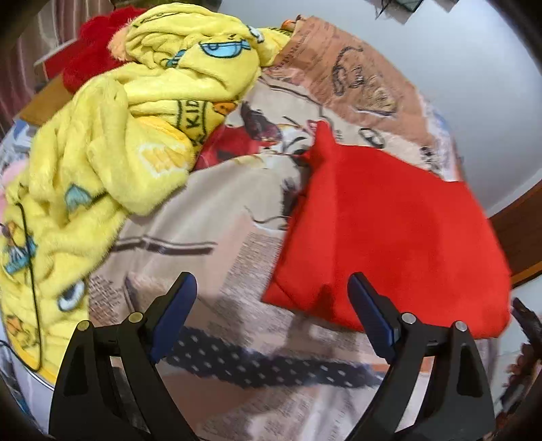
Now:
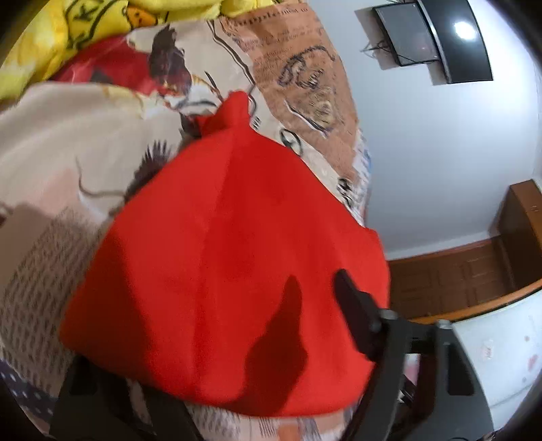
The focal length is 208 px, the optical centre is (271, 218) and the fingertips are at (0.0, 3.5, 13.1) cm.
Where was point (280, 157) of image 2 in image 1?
[368, 158]
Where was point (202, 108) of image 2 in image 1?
[298, 144]
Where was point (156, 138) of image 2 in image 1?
[283, 177]
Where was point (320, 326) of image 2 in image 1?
[428, 264]
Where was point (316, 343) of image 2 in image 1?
[426, 277]
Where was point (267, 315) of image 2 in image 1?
[386, 264]
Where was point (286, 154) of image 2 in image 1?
[371, 153]
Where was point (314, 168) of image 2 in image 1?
[397, 150]
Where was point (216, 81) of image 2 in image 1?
[294, 119]
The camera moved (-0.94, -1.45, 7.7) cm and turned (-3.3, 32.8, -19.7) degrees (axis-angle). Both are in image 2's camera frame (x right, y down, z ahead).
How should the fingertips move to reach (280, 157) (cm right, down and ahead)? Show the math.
Match in image 1: (368, 158)
Lens distortion: too large to triangulate
Depth by eye ≈ 18.9 cm
Right of the camera ≈ 0.9 cm
Down from the camera ≈ -5.7 cm
From the fingertips = (right, down, depth) − fingertips = (0.9, -5.7, 18.9) − (0.0, 3.5, 13.1) = (0.9, -9.2, 5.8) cm
Would the fingertips close on that exact spot? no
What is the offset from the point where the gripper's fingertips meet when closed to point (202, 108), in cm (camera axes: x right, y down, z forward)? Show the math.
Match in image 1: (298, 144)
Lens distortion: too large to triangulate
Depth by eye ≈ 18.8 cm
Right of the camera ≈ -7.3 cm
Down from the camera ≈ -11.6 cm
From the fingertips = (right, down, depth) − fingertips = (-7.3, -11.6, 18.8) − (0.0, 3.5, 13.1) = (-7.3, -15.1, 5.7) cm
Would the fingertips close on that exact spot? no
